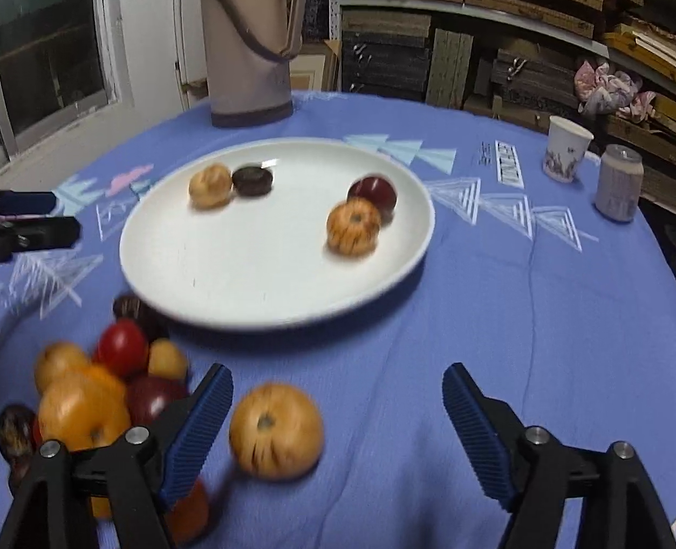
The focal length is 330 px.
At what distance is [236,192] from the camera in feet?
1.047

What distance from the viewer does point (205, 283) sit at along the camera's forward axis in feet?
0.746

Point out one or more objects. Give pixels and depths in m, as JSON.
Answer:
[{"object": "white plate", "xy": [213, 278], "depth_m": 0.232}, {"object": "blue-clothed desk", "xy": [530, 307], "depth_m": 0.217}, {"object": "loose round orange fruit", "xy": [275, 432], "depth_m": 0.128}]

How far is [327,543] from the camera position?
4.44 inches

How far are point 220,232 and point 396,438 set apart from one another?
21.5 centimetres

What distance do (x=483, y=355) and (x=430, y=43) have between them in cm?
138.8

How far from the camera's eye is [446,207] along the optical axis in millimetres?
318

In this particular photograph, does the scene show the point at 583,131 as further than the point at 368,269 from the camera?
Yes

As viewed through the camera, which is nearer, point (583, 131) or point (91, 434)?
point (91, 434)

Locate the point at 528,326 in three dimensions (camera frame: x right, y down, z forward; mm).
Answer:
(135, 36, 205)

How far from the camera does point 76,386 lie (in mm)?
97

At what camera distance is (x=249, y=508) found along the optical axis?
12.4 centimetres

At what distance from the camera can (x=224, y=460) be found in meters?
0.142

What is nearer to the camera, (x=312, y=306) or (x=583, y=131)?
(x=312, y=306)

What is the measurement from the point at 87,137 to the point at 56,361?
1.379m

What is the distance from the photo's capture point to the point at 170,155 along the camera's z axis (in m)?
0.443

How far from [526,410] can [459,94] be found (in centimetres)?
139.4

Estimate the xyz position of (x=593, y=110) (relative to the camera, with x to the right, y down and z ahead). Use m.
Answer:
(0.943, -0.617, 0.839)
